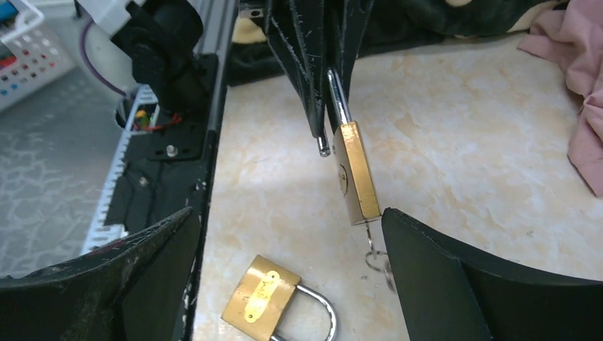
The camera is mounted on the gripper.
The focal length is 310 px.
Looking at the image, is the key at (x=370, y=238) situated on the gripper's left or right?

Right

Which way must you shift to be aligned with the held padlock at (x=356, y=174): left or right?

Right

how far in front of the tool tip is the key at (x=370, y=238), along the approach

7.3 centimetres

